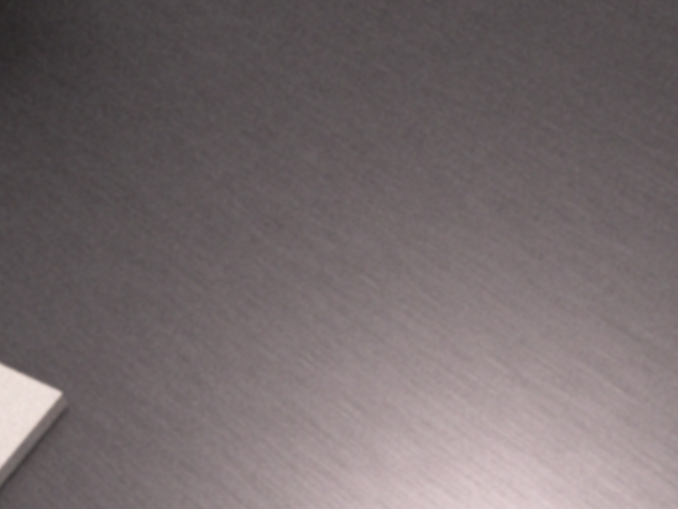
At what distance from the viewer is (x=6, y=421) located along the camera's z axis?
578mm

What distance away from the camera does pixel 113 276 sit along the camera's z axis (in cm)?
62.3

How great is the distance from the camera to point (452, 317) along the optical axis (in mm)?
586

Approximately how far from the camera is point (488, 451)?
548 millimetres

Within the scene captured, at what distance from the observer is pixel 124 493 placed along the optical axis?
0.559m
